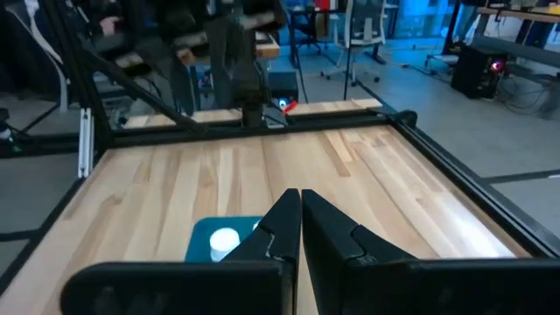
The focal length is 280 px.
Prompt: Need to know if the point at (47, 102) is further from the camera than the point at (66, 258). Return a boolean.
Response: true

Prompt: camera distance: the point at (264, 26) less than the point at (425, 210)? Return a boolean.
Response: true

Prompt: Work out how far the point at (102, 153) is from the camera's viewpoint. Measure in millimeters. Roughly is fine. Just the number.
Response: 667

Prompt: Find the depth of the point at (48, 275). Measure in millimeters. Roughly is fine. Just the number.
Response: 393

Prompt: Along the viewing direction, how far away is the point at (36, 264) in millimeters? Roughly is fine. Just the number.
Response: 407

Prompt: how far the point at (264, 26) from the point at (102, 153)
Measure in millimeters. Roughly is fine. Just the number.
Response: 556

